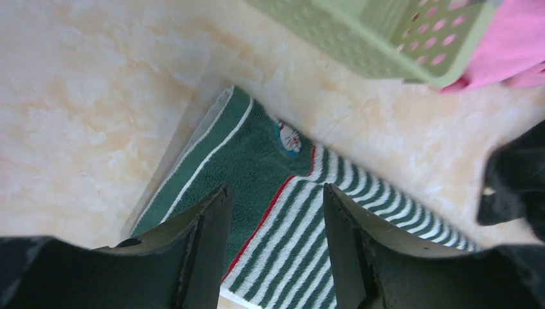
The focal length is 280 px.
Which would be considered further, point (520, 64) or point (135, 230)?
point (520, 64)

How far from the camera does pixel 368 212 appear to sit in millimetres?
103

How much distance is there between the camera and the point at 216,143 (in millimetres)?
210

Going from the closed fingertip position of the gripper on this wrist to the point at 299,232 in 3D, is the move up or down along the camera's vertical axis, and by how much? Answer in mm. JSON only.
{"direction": "down", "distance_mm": 54}

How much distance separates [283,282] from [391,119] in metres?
0.191

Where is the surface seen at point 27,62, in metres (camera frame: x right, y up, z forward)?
(-0.170, 0.062, 0.186)

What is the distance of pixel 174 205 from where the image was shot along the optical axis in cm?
21.7

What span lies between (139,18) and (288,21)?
108 millimetres

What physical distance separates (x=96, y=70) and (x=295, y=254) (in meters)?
0.227

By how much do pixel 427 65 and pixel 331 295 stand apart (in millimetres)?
235

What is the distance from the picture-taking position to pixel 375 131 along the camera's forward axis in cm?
26.8

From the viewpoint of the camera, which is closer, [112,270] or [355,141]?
[112,270]

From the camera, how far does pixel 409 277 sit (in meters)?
0.053

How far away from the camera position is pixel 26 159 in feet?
0.646

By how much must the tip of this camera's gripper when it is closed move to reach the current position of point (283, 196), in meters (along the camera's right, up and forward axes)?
(0.005, -0.017, 0.097)

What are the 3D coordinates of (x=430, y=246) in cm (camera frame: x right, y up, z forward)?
(3.8, -2.3, 6.8)

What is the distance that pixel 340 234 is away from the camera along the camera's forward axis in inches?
4.23

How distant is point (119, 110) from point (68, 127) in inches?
1.45

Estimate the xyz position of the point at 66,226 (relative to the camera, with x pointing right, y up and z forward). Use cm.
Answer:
(-16.3, -5.6, 21.2)

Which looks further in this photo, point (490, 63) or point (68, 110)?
point (490, 63)

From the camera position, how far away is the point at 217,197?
12.0 cm

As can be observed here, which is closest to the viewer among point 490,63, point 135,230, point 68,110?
point 68,110

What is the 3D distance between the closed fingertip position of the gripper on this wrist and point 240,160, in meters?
0.080

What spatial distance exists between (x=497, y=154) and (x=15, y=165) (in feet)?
1.487

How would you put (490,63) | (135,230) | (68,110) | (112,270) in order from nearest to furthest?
(112,270) < (68,110) < (135,230) < (490,63)

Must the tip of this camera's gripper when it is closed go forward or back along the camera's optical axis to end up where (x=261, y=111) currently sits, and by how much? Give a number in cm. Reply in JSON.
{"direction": "forward", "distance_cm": 6.7}

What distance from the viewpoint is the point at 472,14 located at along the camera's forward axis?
180mm
